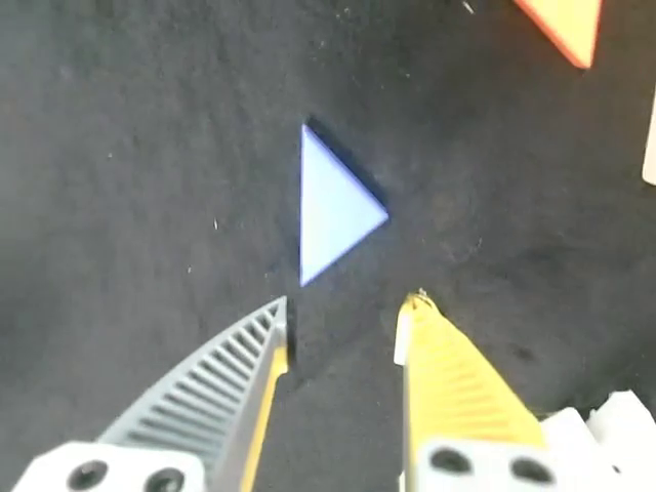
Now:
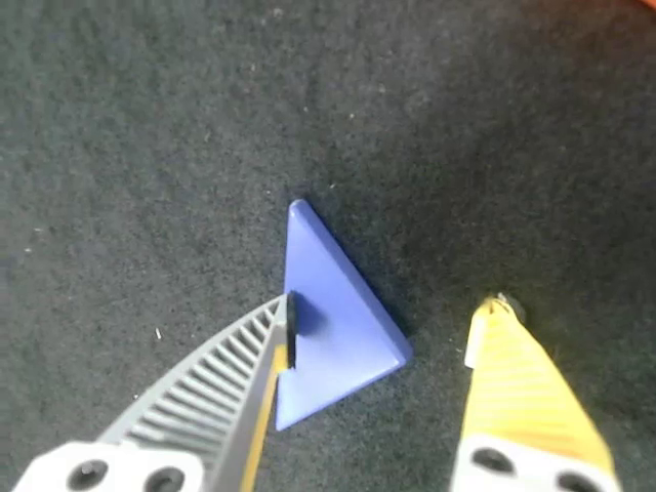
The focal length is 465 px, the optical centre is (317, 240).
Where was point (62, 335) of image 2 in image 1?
[132, 223]
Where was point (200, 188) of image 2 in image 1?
[267, 120]
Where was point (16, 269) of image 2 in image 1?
[97, 169]
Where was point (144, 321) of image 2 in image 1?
[207, 215]
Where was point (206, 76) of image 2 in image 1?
[286, 41]
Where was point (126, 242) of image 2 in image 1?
[201, 155]
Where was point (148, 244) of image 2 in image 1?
[219, 158]
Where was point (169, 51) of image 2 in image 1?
[260, 18]
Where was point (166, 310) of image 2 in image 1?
[226, 206]
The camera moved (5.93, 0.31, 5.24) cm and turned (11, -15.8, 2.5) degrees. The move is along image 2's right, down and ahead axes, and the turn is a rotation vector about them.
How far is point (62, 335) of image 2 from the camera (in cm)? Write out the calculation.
In image 1: (132, 223)
Lens distortion: small
With the camera's turn undone = (132, 223) rotated by (-11, 15.8, -2.5) degrees = (269, 317)
Parallax in x = 269 - 62 = 207 px
Pixels from centre = 269 - 317 = -48 px
Depth = (focal length * move right - pixels from centre * move ahead) / parallax = (465 * 5.93 - (-48) * 5.24) / 207 = (2757.45 - (-251.52)) / 207 = 3008.97 / 207 = 14.5 cm
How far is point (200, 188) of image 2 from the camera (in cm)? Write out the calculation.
In image 1: (267, 120)
Lens distortion: small
With the camera's turn undone = (267, 120) rotated by (-11, 15.8, -2.5) degrees = (393, 211)
Parallax in x = 393 - 200 = 193 px
Pixels from centre = 393 - 317 = 76 px
Depth = (focal length * move right - pixels from centre * move ahead) / parallax = (465 * 5.93 - 76 * 5.24) / 193 = (2757.45 - 398.24) / 193 = 2359.21 / 193 = 12.2 cm
